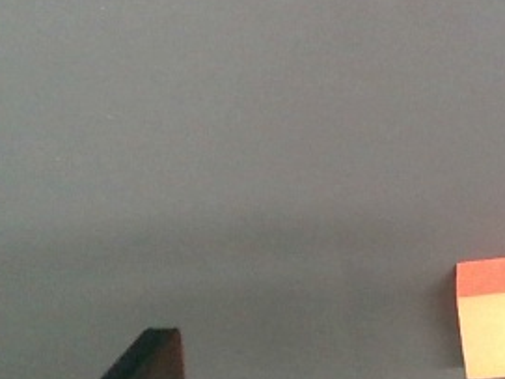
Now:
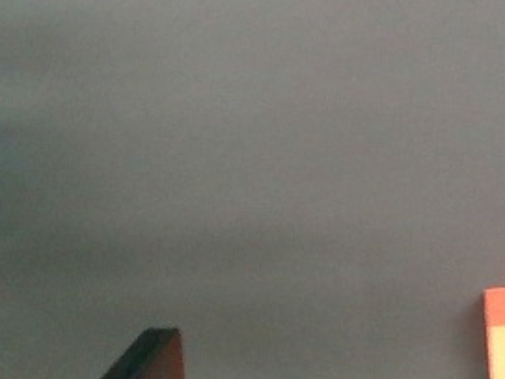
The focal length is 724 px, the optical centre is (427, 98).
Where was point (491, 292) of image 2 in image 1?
[461, 265]
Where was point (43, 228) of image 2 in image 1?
[34, 225]
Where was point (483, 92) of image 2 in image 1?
[443, 76]
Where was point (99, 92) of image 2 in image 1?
[79, 93]
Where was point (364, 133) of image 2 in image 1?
[332, 120]
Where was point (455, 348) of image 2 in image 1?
[430, 320]
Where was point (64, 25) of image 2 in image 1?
[41, 31]
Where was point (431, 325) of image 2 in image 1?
[406, 300]
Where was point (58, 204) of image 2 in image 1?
[47, 201]
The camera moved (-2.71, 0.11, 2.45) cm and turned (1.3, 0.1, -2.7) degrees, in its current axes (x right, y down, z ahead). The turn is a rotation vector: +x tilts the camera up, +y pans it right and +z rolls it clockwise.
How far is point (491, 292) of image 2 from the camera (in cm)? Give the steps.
Match in image 1: (461, 265)
Lens distortion: small
Corrected for the turn = (461, 265) rotated by (-1.3, -0.1, 2.7) degrees = (452, 284)
Disparity in x = 452 - 491 = -39 px
Pixels from centre = 452 - 427 = 25 px
Depth = (focal length * move right - pixels from centre * move ahead) / disparity = (724 * (-2.71) - 25 * 2.45) / (-39) = (-1962.04 - 61.25) / (-39) = -2023.29 / (-39) = 51.9 cm
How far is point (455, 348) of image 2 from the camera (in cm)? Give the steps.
Match in image 1: (430, 320)
Lens distortion: small
Corrected for the turn = (430, 320) rotated by (-1.3, -0.1, 2.7) degrees = (418, 338)
Disparity in x = 418 - 455 = -37 px
Pixels from centre = 418 - 427 = -9 px
Depth = (focal length * move right - pixels from centre * move ahead) / disparity = (724 * (-2.71) - (-9) * 2.45) / (-37) = (-1962.04 - (-22.05)) / (-37) = -1939.99 / (-37) = 52.4 cm
